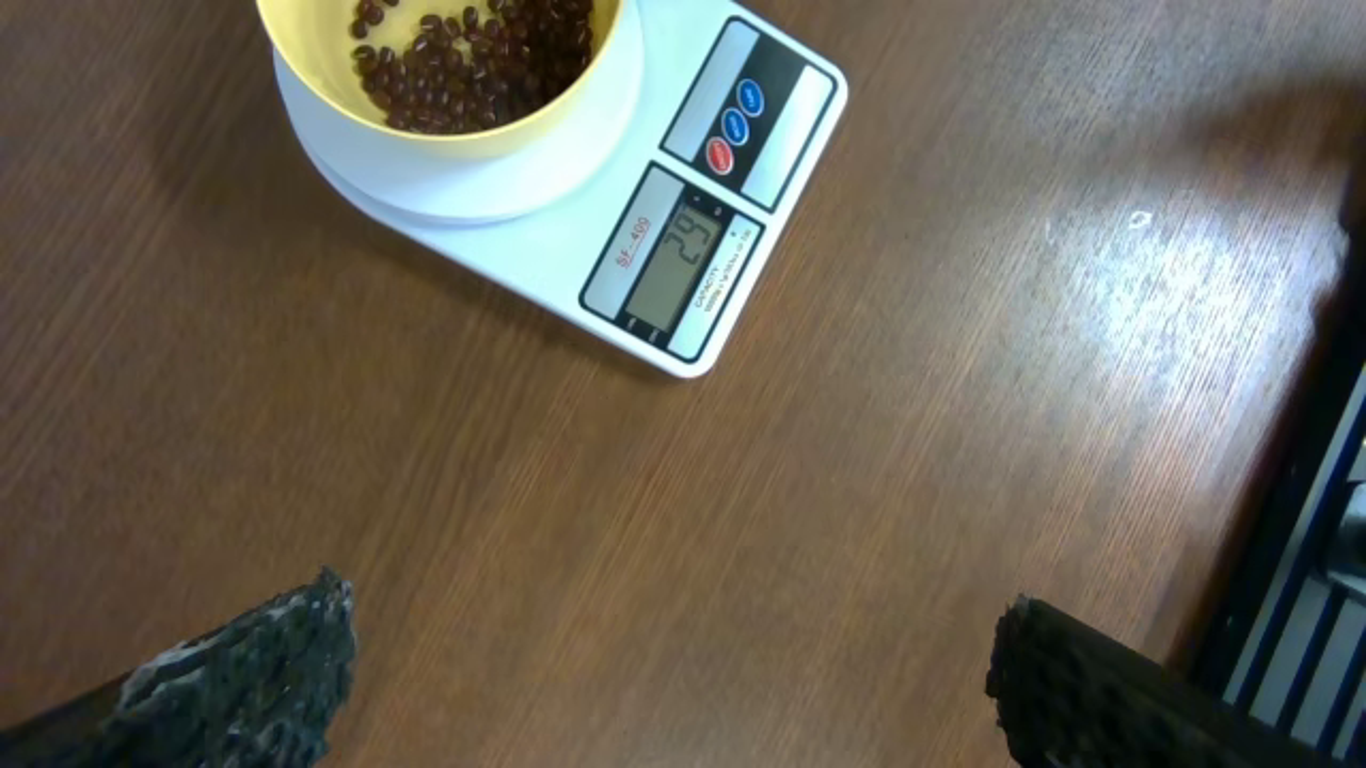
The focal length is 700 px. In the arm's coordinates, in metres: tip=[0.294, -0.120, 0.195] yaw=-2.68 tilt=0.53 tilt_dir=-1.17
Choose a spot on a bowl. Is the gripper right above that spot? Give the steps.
Bowl: pixel (314, 43)
Spot straight below the gripper: (665, 499)
Gap right in the image ~ -0.123 m
Gap up in the image ~ 0.161 m
Image right, in the arm's axes = (cos(yaw), sin(yaw)) = (cos(-2.68), sin(-2.68)) = (-0.895, -0.445)
Image up, in the arm's axes = (-sin(yaw), cos(yaw)) = (0.445, -0.895)
Move = gap right * image right + gap up * image up = -0.123 * (-0.895, -0.445) + 0.161 * (0.445, -0.895) = (0.182, -0.089) m
Target = tip + move = (0.294, -0.120) + (0.182, -0.089) = (0.476, -0.209) m
Length of the move = sqrt(0.182**2 + (-0.089)**2) = 0.203 m
Lined up (within 0.02 m)? 0.203 >= 0.02, so no
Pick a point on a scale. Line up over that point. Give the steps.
Scale: pixel (620, 222)
Spot straight below the gripper: (665, 499)
Gap right in the image ~ -0.020 m
Gap up in the image ~ 0.114 m
Image right, in the arm's axes = (cos(yaw), sin(yaw)) = (cos(-2.68), sin(-2.68)) = (-0.895, -0.445)
Image up, in the arm's axes = (-sin(yaw), cos(yaw)) = (0.445, -0.895)
Move = gap right * image right + gap up * image up = -0.020 * (-0.895, -0.445) + 0.114 * (0.445, -0.895) = (0.069, -0.093) m
Target = tip + move = (0.294, -0.120) + (0.069, -0.093) = (0.363, -0.213) m
Length of the move = sqrt(0.069**2 + (-0.093)**2) = 0.116 m
Lined up before the move (within 0.02 m)? 0.116 >= 0.02, so no
